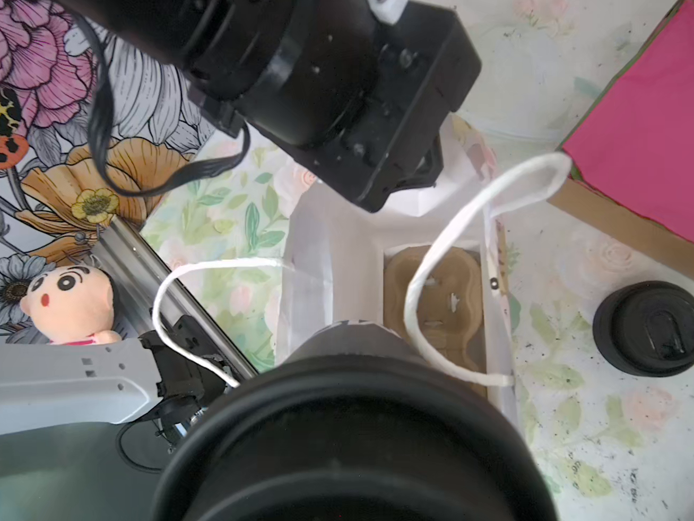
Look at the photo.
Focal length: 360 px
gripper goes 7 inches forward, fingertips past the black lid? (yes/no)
No.
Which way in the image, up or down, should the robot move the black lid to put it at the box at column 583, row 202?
up
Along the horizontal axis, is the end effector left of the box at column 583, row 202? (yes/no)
Yes.
